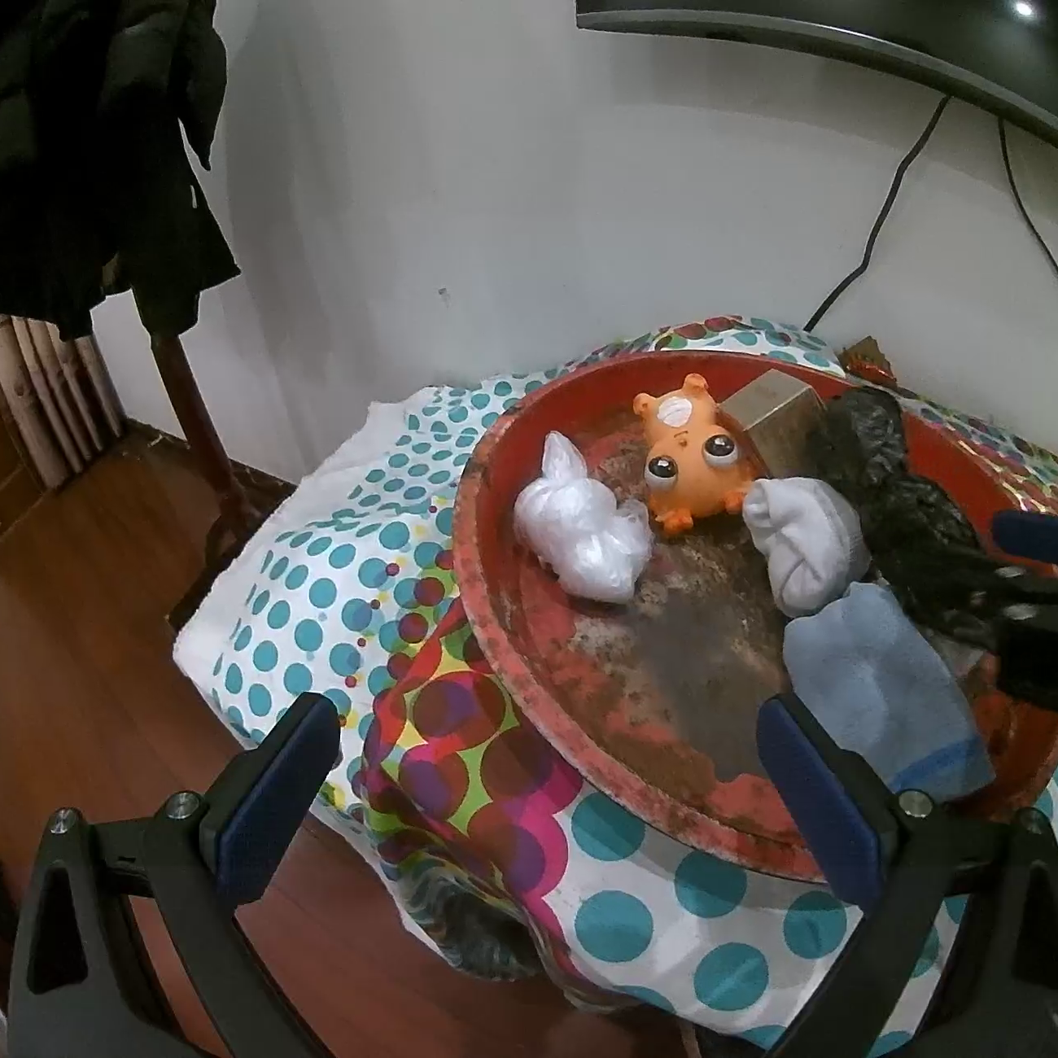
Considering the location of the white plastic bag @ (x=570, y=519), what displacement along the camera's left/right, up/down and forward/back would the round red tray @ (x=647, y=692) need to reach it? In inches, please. 1.1 left; 2.6 up; 0.7 forward
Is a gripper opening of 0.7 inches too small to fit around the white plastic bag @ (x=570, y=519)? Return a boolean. True
